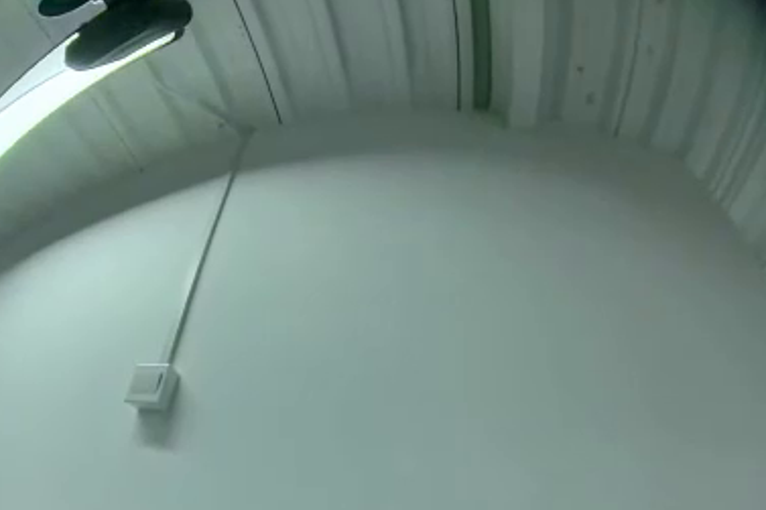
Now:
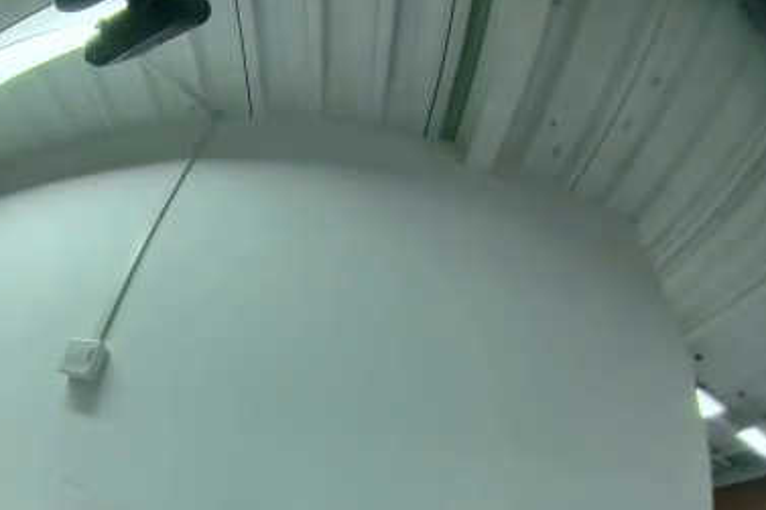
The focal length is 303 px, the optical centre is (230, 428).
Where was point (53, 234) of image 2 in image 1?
[105, 270]
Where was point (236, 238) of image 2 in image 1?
[298, 238]
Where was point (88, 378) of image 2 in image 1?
[159, 407]
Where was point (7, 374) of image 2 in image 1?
[71, 413]
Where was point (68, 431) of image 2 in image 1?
[141, 467]
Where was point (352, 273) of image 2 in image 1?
[435, 252]
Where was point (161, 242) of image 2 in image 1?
[218, 256]
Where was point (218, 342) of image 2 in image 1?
[302, 348]
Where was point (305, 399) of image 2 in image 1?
[418, 399]
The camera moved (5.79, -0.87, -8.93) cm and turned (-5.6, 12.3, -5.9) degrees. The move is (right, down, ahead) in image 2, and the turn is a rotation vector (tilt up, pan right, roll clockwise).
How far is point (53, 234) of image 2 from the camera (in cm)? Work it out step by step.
In image 1: (105, 270)
Lens distortion: too large to triangulate
Depth ≈ 83.8 cm
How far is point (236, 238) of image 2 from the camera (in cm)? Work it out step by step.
In image 1: (298, 238)
Lens distortion: too large to triangulate
Depth ≈ 70.1 cm
